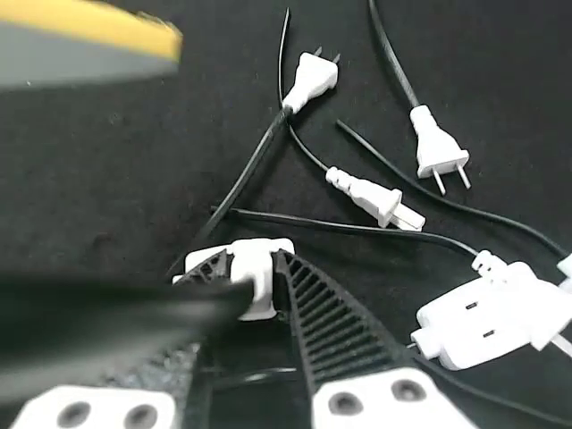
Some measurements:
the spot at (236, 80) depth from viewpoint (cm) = 25
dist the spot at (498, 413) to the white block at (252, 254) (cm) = 12
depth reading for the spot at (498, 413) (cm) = 16
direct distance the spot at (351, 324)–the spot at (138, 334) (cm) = 5
